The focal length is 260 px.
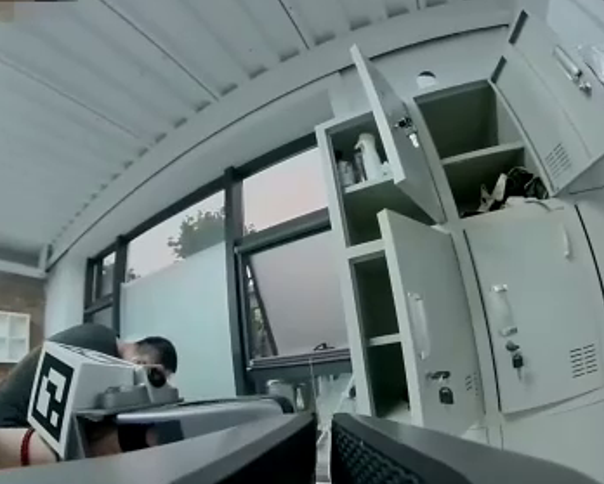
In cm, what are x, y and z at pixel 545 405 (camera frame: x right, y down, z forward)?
(50.9, 32.0, 34.6)

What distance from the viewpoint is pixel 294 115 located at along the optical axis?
1710 millimetres

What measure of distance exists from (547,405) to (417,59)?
1.730 metres

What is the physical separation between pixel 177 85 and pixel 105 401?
2.089 metres

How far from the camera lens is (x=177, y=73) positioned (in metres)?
1.587

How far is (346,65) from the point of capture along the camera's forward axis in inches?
58.05

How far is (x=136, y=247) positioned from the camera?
8.968 feet

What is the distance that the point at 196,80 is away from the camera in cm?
166.7

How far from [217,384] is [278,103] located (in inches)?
77.89

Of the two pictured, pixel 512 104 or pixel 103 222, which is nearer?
pixel 512 104

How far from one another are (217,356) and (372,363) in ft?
4.838

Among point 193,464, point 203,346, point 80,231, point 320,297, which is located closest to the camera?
point 193,464

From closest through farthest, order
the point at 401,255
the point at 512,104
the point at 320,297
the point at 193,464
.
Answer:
the point at 193,464 < the point at 401,255 < the point at 512,104 < the point at 320,297

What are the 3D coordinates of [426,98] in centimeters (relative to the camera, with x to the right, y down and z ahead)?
(37.0, -45.6, 72.8)

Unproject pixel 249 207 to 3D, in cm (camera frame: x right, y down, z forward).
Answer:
(-40.5, -26.9, 201.5)

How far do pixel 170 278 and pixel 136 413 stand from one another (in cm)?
238.8

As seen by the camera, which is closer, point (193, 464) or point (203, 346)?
point (193, 464)

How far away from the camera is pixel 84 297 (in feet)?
9.625

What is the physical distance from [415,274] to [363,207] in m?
0.466

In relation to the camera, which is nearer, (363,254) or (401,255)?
(401,255)

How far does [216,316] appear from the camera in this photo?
185.2 cm

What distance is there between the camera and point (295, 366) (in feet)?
4.514

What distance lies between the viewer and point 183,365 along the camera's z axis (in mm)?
1874
